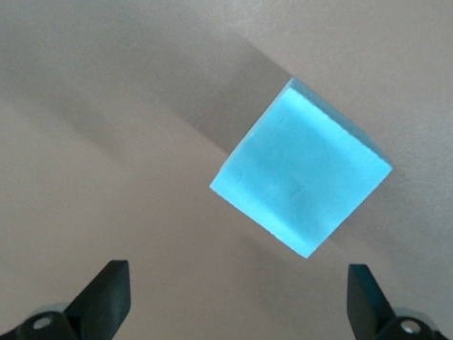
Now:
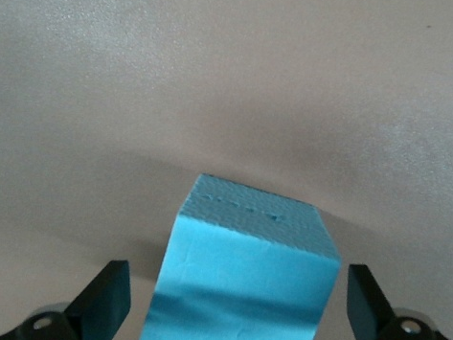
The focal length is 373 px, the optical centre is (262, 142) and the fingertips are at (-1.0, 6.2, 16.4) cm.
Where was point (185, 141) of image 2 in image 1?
[291, 45]
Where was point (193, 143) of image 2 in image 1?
[299, 49]
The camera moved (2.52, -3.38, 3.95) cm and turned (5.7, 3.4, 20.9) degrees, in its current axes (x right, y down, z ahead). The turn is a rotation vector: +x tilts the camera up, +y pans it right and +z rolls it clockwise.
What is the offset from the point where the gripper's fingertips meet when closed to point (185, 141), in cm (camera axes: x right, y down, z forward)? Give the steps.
Same point in image 1: (291, 45)
Lens distortion: small
Without the rotation = (291, 45) rotated by (-5.7, -3.4, -20.9) degrees = (240, 83)
Shift in y = 83 - 141 = -58 px
Pixels from centre = 83 - 142 = -59 px
Depth = (focal length × move down - pixels from centre × move ahead) / shift = (373 × (-3.38) - (-59) × 3.95) / (-58) = (-1260.74 - (-233.05)) / (-58) = -1027.69 / (-58) = 17.7 cm
Right of the camera = (x - centre x) × depth / focal length = (185 - 262) × 17.7 / 373 = -3.7 cm
Down from the camera = (y - centre y) × depth / focal length = (141 - 142) × 17.7 / 373 = 0.0 cm
From the fingertips = (right, down, depth) - fingertips = (-3.7, 0.0, 17.7) - (-1.0, 6.2, 16.4) = (-2.7, -6.2, 1.3) cm
Between the fingers? no
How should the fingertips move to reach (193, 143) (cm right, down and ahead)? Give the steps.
Same point in image 1: (299, 49)
Lens distortion: small
Without the rotation = (299, 49) rotated by (-5.7, -3.4, -20.9) degrees = (249, 84)
Shift in y = 84 - 143 = -59 px
Pixels from centre = 84 - 142 = -58 px
Depth = (focal length × move down - pixels from centre × move ahead) / shift = (373 × (-3.38) - (-58) × 3.95) / (-59) = (-1260.74 - (-229.1)) / (-59) = -1031.64 / (-59) = 17.5 cm
Right of the camera = (x - centre x) × depth / focal length = (193 - 262) × 17.5 / 373 = -3.2 cm
Down from the camera = (y - centre y) × depth / focal length = (143 - 142) × 17.5 / 373 = 0.0 cm
From the fingertips = (right, down, depth) - fingertips = (-3.2, 0.0, 17.5) - (-1.0, 6.2, 16.4) = (-2.2, -6.2, 1.1) cm
Between the fingers? no
